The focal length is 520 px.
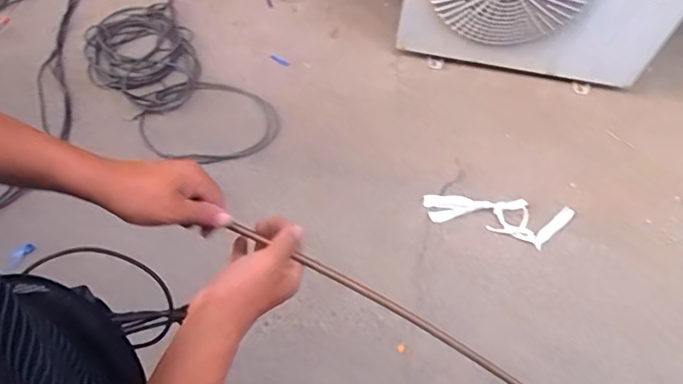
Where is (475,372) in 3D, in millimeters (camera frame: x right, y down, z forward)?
(396, 531, 1529)

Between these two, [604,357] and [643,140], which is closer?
[604,357]

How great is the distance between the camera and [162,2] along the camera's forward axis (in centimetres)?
231.9

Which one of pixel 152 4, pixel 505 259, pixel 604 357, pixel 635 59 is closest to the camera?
pixel 604 357

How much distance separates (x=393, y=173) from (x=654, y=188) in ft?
3.144

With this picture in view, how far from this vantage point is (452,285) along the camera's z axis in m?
1.588

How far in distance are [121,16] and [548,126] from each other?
1.829 m

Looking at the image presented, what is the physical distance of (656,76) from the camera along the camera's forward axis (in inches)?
85.32

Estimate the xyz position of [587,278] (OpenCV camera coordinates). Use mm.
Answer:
(781, 275, 1648)

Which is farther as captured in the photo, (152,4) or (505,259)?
(152,4)

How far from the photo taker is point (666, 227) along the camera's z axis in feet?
5.932

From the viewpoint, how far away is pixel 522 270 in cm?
163.4

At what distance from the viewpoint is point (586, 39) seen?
74.64 inches

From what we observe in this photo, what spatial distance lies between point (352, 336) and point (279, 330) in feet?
0.705

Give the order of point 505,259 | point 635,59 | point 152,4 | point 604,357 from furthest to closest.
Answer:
point 152,4
point 635,59
point 505,259
point 604,357

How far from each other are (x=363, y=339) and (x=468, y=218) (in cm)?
55.0

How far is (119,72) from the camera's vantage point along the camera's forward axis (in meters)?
2.107

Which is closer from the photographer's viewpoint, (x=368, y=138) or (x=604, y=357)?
(x=604, y=357)

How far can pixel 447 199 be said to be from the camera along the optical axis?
1.749 metres

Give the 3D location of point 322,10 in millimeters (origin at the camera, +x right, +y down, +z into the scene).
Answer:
(-89, -828, 2364)

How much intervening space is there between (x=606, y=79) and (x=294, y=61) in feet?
4.091

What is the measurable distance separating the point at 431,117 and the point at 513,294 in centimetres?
77.3

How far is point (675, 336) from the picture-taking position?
1566 mm
